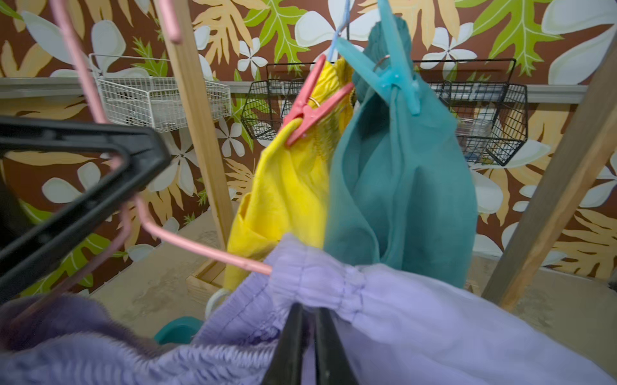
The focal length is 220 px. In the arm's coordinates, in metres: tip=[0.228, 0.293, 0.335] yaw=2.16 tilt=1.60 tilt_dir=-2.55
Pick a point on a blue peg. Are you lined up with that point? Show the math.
Blue peg: at (399, 64)
Where the gripper would land if it went straight down: (308, 315)
Offset right in the picture ≈ 0.047 m
Offset up in the picture ≈ 0.058 m
Picture right, in the arm's axes = (cos(yaw), sin(yaw)) = (cos(2.16), sin(2.16)) = (-0.556, 0.831)
Picture up, in the arm's axes = (-sin(yaw), cos(yaw)) = (-0.831, -0.556)
Move = offset right × picture right + offset up × picture up = 0.047 × (-0.556, 0.831) + 0.058 × (-0.831, -0.556) = (-0.074, 0.007) m
New position = tip + move = (0.228, 0.293) + (-0.074, 0.007) = (0.154, 0.300) m
Distance to move = √((-0.074)² + 0.007²) = 0.074 m
Lined up (within 0.02 m)? 0.074 ≥ 0.02, so no
